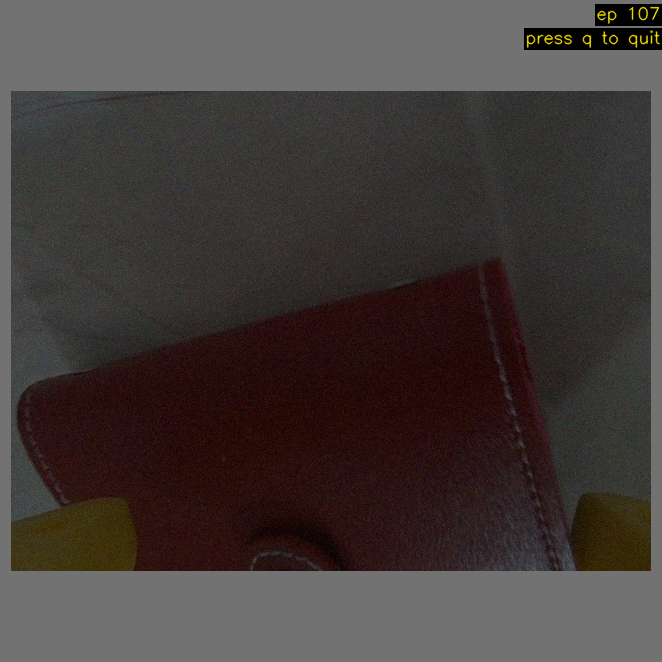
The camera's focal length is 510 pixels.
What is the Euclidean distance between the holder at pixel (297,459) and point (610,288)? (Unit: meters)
0.06 metres.

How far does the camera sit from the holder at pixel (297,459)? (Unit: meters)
0.09 metres.

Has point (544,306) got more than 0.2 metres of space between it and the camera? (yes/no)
No.

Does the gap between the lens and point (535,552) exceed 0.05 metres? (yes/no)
Yes.

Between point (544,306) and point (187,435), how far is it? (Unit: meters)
0.07 metres.

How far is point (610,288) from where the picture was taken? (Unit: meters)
0.09 metres.

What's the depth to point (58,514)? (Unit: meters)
0.08 metres.

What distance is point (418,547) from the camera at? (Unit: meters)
0.09 metres.

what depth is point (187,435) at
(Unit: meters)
0.09 metres.

